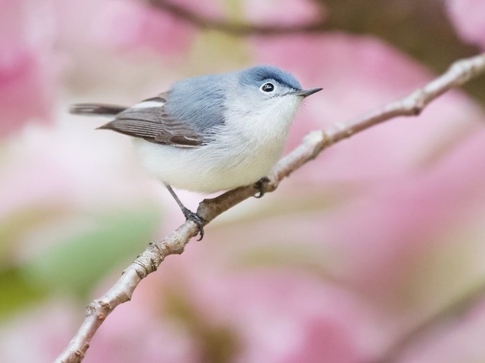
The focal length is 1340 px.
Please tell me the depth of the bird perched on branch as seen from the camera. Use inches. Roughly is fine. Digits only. 19
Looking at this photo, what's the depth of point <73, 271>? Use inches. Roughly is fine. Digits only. 26
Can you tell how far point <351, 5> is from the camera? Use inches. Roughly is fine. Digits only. 26
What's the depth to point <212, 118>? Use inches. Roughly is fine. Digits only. 20
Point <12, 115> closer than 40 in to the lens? yes
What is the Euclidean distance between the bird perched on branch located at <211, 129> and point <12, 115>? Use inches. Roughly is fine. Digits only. 8
